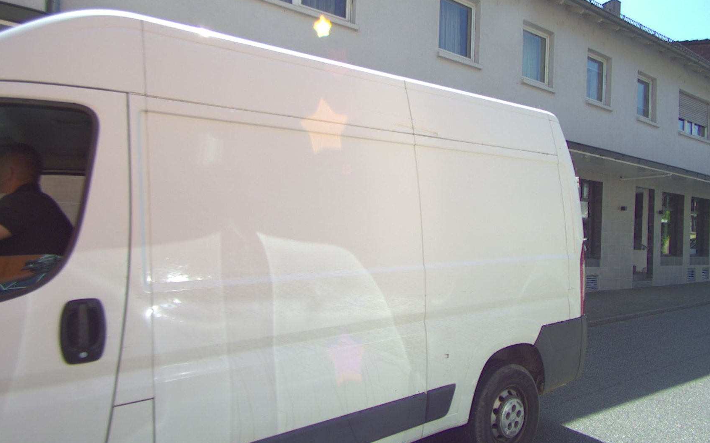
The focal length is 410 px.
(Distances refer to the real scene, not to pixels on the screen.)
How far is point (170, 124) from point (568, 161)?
116 inches

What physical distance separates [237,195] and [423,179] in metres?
1.13

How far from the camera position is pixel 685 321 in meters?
7.63

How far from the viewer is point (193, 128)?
70.8 inches

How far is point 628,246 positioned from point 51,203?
14743mm

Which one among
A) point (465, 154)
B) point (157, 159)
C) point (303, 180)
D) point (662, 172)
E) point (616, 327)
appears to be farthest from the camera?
point (662, 172)

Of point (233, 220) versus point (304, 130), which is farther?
point (304, 130)

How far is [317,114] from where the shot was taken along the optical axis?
6.93 feet

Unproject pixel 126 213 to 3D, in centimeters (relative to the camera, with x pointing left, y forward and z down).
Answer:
(104, 188, -3)

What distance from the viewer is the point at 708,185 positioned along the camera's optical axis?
1328 cm

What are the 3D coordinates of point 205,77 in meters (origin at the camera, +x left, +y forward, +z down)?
(0.65, 1.81, -0.60)

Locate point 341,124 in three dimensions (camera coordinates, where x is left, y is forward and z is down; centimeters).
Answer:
(7, 217, -49)

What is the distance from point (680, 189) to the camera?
13.5 meters

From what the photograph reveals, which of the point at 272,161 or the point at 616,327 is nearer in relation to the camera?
the point at 272,161

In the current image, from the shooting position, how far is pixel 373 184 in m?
2.25

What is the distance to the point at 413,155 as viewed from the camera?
95.8 inches

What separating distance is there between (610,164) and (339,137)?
10.4m

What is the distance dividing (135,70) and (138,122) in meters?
0.24

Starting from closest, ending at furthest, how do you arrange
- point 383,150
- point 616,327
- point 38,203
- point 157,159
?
point 38,203, point 383,150, point 157,159, point 616,327

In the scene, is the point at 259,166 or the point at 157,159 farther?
the point at 157,159

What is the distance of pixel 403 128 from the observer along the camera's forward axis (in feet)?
7.86

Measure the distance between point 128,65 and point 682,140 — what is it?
16.8 metres

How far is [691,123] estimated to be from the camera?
49.3 ft
